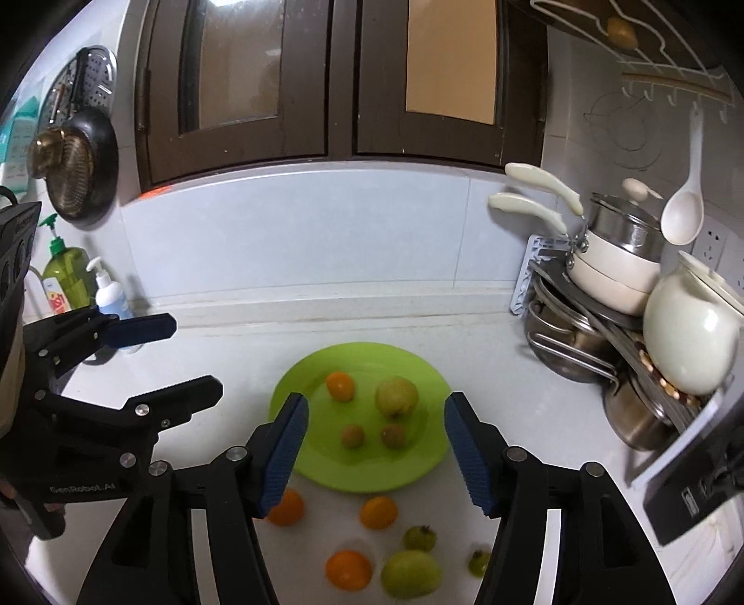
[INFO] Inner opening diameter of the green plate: 198 millimetres
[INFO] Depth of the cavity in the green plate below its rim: 16 millimetres
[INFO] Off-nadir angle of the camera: 58 deg
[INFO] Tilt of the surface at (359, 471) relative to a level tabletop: 18 deg
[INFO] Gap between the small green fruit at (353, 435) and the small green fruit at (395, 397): 31 millimetres
